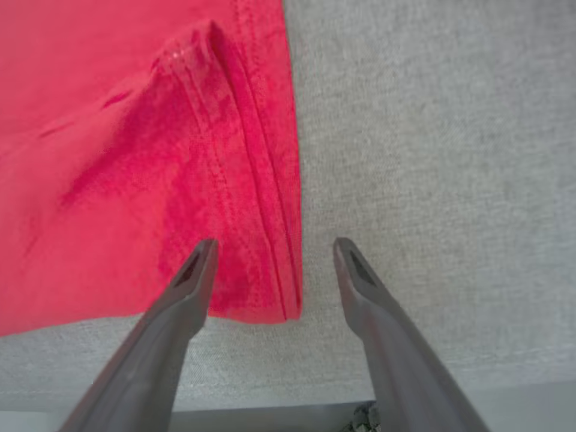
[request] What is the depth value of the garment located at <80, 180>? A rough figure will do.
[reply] 134 mm
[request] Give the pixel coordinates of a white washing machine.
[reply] There isn't a white washing machine in this view.
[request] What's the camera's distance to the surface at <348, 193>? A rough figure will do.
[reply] 113 mm
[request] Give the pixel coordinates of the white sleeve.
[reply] I don't see any white sleeve in this image.
